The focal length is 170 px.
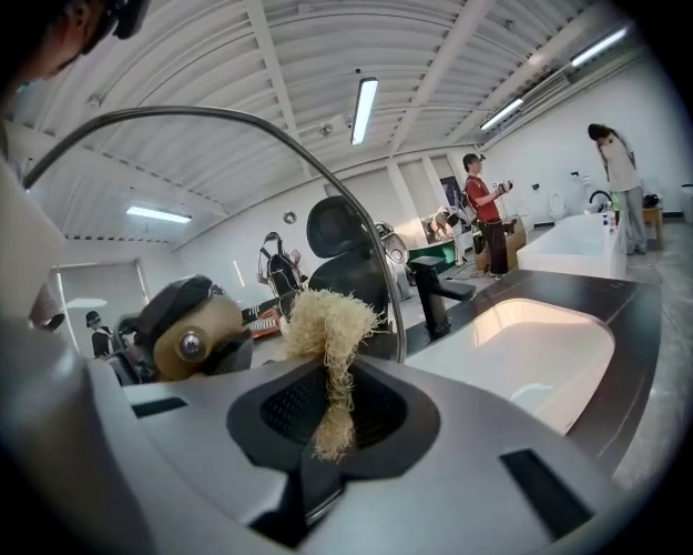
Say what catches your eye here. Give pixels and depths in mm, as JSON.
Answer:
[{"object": "straw-coloured fibre scrubber", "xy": [325, 335], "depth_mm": 99}]

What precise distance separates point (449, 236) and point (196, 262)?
17.986ft

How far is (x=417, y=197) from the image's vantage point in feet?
11.099

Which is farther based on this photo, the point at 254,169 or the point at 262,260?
the point at 254,169

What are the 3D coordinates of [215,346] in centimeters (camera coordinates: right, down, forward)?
(-7.7, 4.2, 8.1)

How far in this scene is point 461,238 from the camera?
9.328 feet

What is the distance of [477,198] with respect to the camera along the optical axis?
159.7 cm

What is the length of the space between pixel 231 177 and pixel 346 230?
2.907 metres

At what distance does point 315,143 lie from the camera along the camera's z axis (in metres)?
2.245

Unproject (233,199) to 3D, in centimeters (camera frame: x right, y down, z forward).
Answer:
(-229.7, -157.6, 281.0)

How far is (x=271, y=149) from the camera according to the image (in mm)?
1972

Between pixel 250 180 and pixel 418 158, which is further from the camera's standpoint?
pixel 418 158

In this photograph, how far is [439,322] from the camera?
365mm

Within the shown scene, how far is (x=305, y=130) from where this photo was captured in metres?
1.648

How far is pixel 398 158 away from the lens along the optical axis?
125.91 inches

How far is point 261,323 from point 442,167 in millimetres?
5396

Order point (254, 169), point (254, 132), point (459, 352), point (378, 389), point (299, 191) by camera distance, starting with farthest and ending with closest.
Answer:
point (299, 191), point (254, 169), point (254, 132), point (459, 352), point (378, 389)

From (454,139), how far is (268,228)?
183.61 inches
